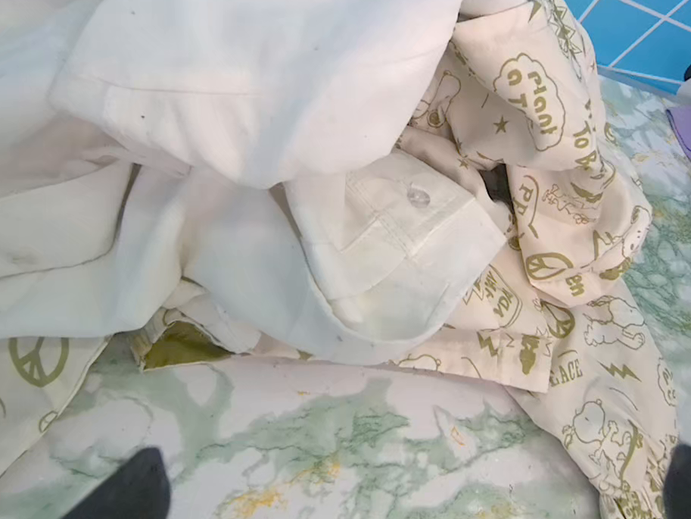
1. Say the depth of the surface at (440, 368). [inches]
13.3 in
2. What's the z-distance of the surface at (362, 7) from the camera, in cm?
18.5 cm
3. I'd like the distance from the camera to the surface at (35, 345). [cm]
26.9 cm
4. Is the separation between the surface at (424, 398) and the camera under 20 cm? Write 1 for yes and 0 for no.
0
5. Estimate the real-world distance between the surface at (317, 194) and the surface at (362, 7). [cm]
7.7 cm
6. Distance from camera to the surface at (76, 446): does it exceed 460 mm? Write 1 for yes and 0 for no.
0
